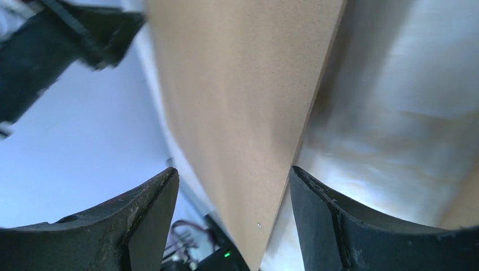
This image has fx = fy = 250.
**Question:** How far ahead of the fingertips is the brown backing board seen at [242, 49], measured along the gripper's pointing direction in cm? Round it. Just the number.
**Answer:** 9

